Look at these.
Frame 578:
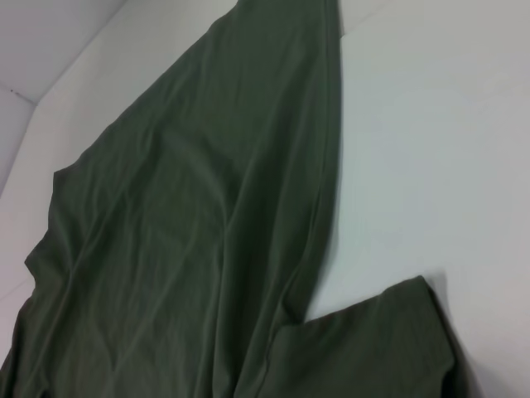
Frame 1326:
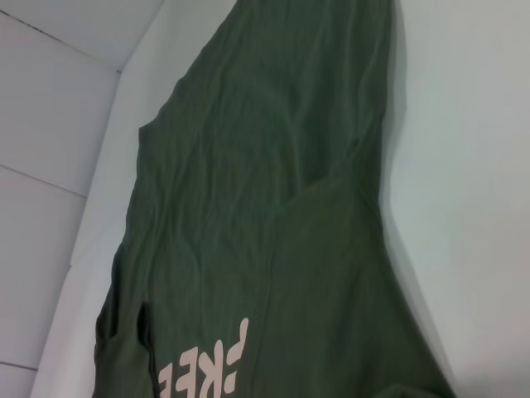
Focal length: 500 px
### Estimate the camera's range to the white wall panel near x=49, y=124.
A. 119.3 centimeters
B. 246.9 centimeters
A.

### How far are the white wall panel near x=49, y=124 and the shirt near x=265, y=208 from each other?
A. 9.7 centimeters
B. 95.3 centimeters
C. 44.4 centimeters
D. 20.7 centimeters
B.

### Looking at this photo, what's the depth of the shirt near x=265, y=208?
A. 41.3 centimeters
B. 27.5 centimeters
A.

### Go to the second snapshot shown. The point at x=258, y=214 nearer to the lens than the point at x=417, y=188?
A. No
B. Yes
A.

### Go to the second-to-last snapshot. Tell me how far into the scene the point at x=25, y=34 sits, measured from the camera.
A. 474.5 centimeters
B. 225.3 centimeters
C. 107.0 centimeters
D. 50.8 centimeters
C.

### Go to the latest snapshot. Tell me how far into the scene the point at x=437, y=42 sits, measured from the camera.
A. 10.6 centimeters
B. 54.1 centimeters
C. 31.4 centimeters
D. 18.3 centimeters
C.

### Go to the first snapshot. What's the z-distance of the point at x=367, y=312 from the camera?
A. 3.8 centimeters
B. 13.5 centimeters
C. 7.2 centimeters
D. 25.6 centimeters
D.

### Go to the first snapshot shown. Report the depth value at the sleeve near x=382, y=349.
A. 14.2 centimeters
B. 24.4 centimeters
B.

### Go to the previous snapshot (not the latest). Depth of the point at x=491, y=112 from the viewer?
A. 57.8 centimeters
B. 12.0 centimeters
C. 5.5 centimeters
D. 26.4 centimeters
D.

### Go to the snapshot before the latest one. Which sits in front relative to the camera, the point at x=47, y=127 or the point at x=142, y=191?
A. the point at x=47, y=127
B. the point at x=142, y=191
B.

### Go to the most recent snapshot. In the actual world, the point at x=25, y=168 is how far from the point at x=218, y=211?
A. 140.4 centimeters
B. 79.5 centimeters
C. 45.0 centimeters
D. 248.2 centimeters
B.

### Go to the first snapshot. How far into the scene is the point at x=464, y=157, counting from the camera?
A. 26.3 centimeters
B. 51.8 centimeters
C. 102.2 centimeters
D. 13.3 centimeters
A.

